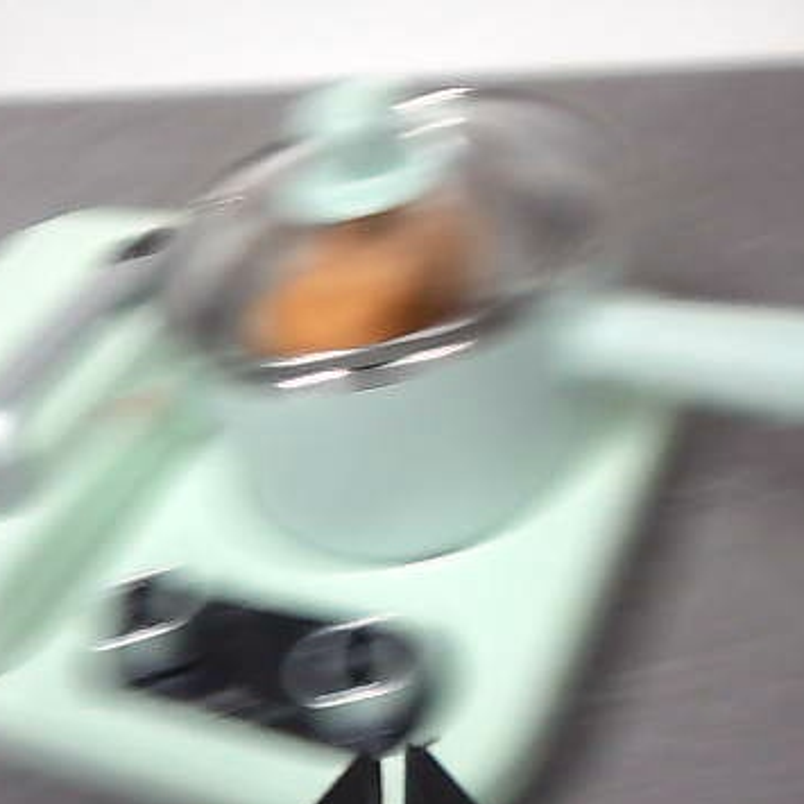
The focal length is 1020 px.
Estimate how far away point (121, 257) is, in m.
0.408
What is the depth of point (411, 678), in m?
0.310
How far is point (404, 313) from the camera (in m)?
0.345
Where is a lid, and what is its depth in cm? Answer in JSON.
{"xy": [406, 216], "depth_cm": 34.8}
